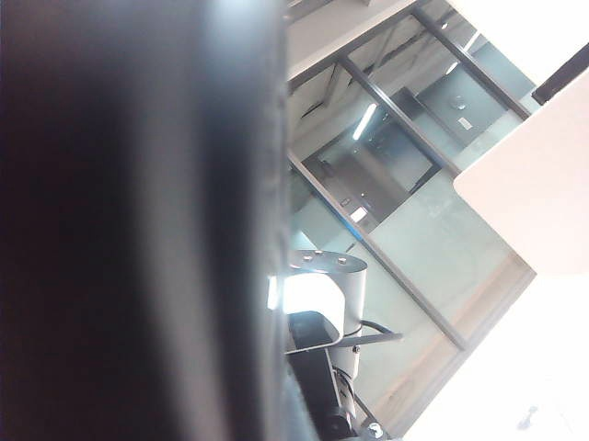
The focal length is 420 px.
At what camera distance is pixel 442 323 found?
2363 mm

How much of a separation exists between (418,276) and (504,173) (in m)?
1.746

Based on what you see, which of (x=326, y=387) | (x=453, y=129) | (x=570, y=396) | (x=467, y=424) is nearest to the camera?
(x=326, y=387)

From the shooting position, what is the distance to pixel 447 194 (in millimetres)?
2679

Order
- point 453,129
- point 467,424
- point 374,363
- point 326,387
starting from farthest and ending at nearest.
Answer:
point 453,129
point 374,363
point 467,424
point 326,387

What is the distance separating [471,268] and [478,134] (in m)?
0.938

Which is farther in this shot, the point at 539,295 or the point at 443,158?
the point at 443,158

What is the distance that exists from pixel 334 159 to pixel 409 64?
35.15 inches

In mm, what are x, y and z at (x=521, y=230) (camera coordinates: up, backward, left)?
(-24, -923, -486)

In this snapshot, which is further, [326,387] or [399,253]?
[399,253]

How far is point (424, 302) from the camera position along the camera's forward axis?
241.3 cm

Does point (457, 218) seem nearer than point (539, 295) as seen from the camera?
No

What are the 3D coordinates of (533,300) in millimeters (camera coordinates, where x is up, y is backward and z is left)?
(-194, -996, -553)

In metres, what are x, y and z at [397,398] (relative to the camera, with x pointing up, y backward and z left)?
(-0.957, -2.241, -0.519)

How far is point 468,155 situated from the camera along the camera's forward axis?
9.087 ft

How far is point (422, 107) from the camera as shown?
293.4 centimetres

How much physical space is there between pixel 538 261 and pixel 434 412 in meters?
0.410

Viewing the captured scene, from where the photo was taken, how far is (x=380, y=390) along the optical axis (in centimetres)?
225.7

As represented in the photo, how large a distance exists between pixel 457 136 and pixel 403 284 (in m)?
1.111

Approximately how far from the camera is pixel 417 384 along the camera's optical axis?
89.20 inches

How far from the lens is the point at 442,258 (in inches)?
99.83

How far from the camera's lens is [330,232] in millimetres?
2658

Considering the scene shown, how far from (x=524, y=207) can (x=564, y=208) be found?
7.8 centimetres
